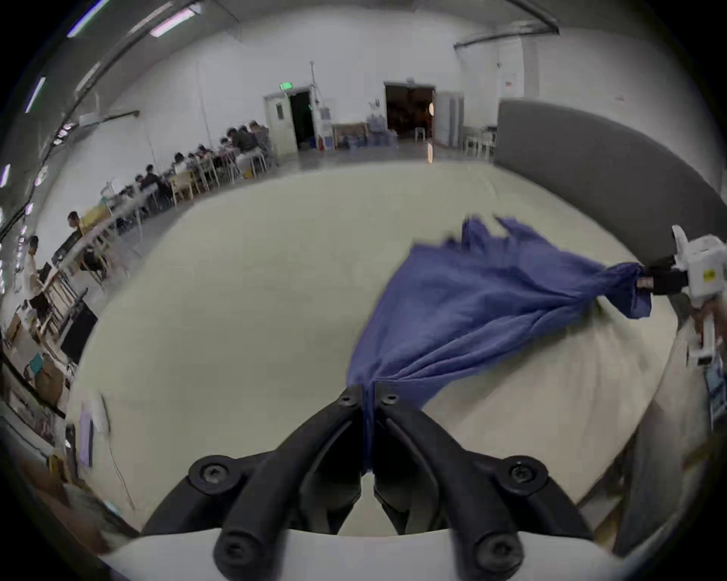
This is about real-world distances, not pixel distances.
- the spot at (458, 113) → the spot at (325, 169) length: 6.090 m
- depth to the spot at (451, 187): 0.733 m
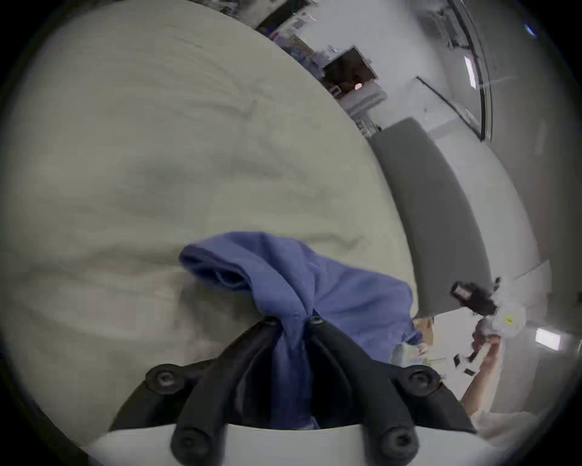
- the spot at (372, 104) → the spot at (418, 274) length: 6.644 m
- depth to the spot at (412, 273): 0.793 m
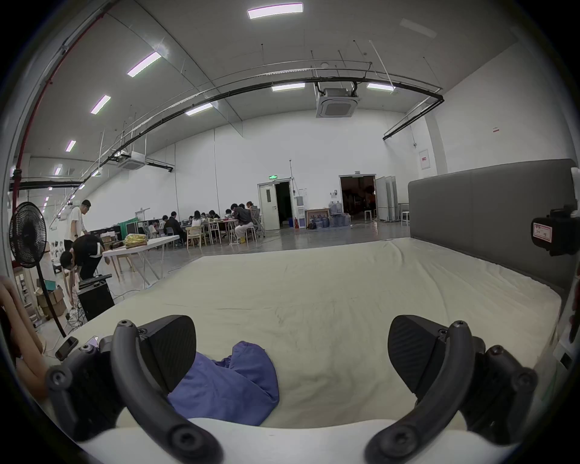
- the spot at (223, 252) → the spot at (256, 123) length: 6.187 m
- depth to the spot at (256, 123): 6.775 m
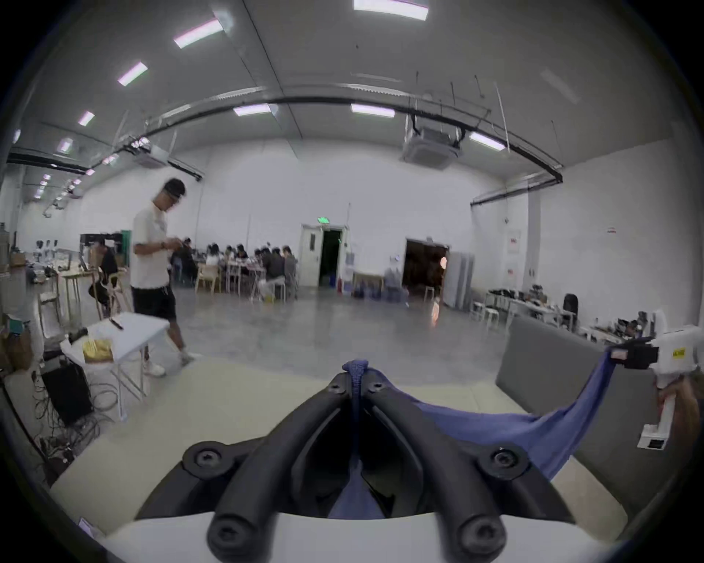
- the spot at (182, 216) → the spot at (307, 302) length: 6.886 m
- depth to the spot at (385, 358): 2.606 m
